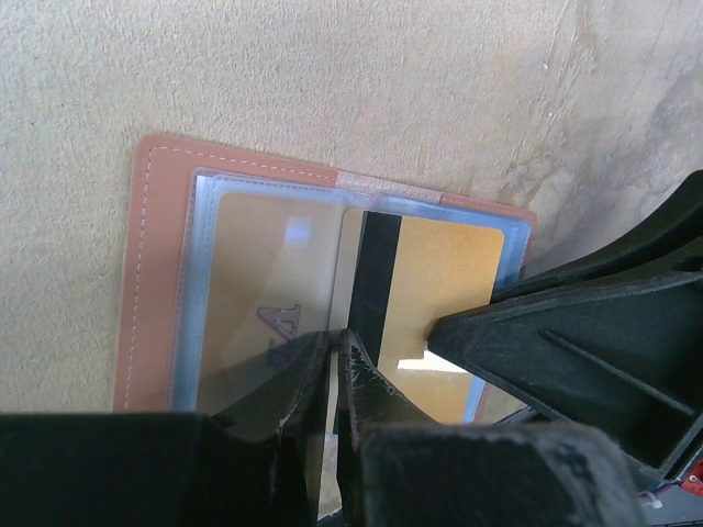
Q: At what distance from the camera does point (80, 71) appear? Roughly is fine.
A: Its depth is about 99 millimeters.
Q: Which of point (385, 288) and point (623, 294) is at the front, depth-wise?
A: Point (623, 294), I think.
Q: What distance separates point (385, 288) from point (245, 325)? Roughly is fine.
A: About 50 millimeters apart.
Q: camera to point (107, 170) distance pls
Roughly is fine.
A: I'd say 107 millimeters.
